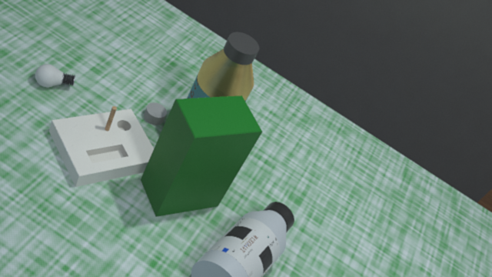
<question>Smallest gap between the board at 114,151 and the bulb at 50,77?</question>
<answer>4.5 cm.</answer>
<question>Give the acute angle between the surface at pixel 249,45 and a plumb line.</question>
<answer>90°.</answer>
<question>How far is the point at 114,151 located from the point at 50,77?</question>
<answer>9.8 cm.</answer>
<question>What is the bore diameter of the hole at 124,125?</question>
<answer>1.4 cm.</answer>
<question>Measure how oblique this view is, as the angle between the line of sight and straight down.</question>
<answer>49°.</answer>
